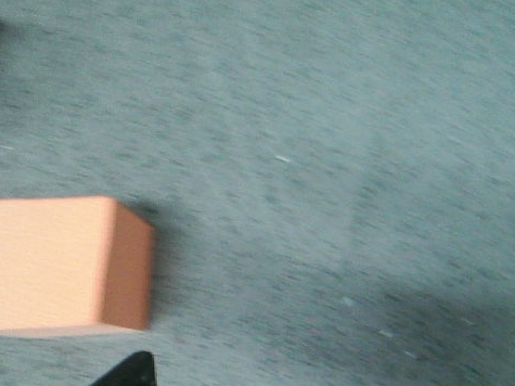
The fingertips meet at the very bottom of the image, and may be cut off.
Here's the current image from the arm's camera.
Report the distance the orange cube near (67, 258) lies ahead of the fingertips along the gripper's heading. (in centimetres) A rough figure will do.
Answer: About 12 centimetres.
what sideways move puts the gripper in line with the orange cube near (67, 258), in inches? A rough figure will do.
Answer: 5 inches left.
